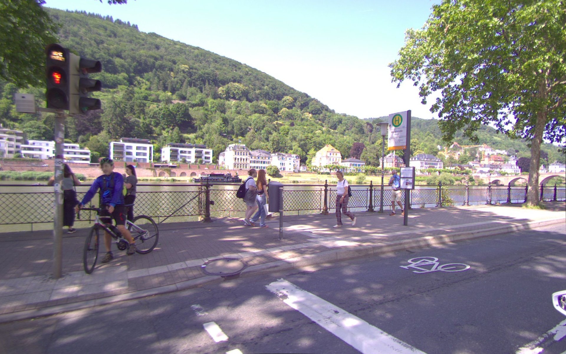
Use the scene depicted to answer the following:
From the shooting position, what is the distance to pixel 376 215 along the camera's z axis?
1106 cm

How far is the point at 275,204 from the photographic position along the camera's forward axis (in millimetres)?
6753

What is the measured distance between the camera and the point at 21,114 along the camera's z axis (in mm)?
3880

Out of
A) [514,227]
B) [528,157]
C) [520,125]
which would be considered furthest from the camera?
[520,125]

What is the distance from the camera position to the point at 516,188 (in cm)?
1972

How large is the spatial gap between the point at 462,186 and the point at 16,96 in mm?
18480

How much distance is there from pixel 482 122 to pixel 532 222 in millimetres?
11269

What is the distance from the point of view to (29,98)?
12.2 ft

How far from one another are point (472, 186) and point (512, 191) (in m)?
4.89

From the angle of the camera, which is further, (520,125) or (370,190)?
(520,125)

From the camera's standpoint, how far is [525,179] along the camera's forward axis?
1619cm

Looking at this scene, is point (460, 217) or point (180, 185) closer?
point (180, 185)

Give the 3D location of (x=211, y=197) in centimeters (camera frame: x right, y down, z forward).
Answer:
(-252, 60, 991)

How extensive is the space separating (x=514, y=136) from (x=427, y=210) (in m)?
21.1

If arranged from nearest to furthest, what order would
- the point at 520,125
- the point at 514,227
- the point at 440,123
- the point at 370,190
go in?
1. the point at 514,227
2. the point at 370,190
3. the point at 440,123
4. the point at 520,125

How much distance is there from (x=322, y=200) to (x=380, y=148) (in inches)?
134

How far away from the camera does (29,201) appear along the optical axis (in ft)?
22.7

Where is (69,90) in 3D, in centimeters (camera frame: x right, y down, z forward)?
(-319, -126, 430)

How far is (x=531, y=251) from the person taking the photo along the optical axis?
21.0 ft

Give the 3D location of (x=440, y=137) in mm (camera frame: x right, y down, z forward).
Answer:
(11737, -2988, 21957)

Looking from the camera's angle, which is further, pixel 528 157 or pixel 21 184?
pixel 528 157

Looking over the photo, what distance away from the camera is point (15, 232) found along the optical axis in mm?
6716

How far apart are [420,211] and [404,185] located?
4267 millimetres
